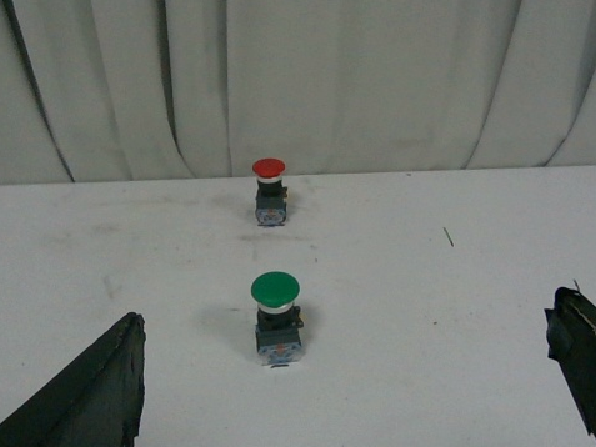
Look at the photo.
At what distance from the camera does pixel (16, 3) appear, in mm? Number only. 536
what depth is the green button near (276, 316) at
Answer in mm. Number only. 390
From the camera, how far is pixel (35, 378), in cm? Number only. 41.6
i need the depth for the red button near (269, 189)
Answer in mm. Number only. 576
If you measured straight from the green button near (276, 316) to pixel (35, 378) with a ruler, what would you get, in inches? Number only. 8.4
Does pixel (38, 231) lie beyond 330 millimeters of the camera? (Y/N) Y
